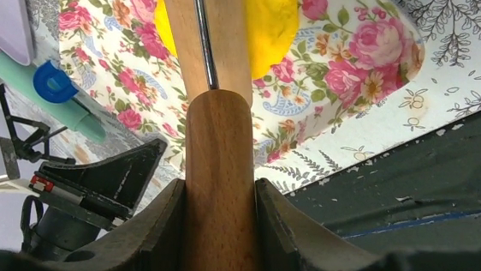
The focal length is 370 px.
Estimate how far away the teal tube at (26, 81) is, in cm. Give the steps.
True size ≈ 3.7 cm
Edge pixels: (19, 92), (36, 67)
Size in the image = √((36 - 19)² + (92 - 67)²) = 30 px
Distance = focal length × true size / size in the image = 370 × 3.7 / 30 = 45.6 cm
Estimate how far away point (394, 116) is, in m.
0.21
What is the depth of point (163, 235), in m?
0.09
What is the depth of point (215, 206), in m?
0.12
